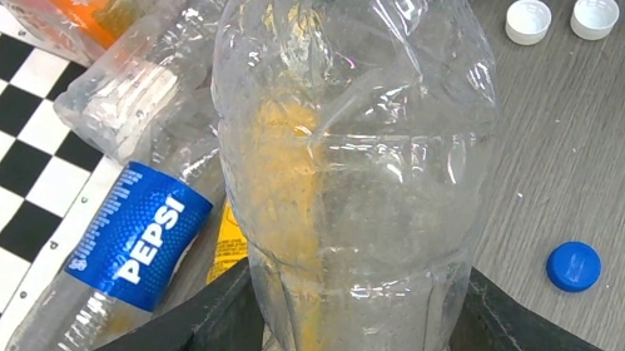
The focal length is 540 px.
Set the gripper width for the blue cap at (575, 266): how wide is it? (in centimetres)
Approximately 3.1 centimetres.
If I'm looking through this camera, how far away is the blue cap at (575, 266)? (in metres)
It's about 0.325 metres away.
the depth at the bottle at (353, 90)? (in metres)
Depth: 0.091 metres.
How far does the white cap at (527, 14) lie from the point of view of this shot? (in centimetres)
It's roughly 38.7 centimetres from the lens.
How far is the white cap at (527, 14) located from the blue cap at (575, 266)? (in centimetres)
Approximately 18.4 centimetres.
